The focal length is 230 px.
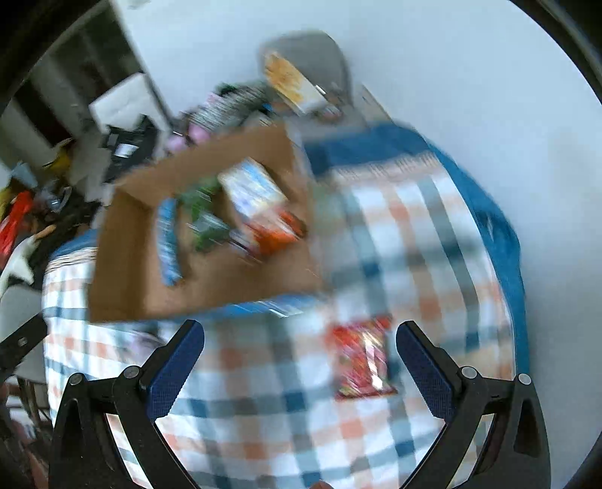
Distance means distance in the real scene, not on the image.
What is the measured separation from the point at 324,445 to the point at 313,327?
183 millimetres

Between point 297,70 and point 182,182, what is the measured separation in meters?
0.841

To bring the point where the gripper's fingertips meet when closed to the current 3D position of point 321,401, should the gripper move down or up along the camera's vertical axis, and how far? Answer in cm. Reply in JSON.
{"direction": "down", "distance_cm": 16.6}

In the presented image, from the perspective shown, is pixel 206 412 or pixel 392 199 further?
pixel 392 199

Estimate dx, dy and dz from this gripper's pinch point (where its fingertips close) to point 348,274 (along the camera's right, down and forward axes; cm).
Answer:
(6.1, -0.6, 19.9)

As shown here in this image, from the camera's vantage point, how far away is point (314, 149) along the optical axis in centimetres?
41.1

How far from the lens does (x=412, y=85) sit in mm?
554

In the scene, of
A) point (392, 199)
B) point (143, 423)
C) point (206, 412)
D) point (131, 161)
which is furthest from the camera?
point (131, 161)

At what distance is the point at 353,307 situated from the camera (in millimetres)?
315

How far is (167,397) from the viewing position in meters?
0.064

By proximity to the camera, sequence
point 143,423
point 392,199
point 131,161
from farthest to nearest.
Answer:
point 131,161, point 392,199, point 143,423

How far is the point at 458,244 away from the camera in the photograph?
0.324m

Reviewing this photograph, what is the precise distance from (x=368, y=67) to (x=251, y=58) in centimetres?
55.1

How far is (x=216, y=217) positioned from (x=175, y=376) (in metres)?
0.309

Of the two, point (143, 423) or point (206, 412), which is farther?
point (206, 412)

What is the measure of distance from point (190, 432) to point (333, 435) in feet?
0.723

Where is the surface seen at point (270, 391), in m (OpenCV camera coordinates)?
(-0.047, 0.190, 0.283)

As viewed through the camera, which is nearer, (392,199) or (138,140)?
(392,199)

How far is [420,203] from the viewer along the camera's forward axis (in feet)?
1.160

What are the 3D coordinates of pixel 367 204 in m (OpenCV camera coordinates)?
(0.099, -0.077, 0.360)

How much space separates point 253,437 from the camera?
25.8 cm

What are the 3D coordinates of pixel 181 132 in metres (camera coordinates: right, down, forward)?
(-0.565, -0.554, 0.880)

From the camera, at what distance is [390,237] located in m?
0.339

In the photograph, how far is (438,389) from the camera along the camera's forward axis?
64mm

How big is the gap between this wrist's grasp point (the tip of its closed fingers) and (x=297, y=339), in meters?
0.196

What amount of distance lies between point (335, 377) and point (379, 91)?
3.201ft

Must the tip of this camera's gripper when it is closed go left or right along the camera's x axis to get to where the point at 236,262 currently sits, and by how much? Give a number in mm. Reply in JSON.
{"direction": "left", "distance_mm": 102}
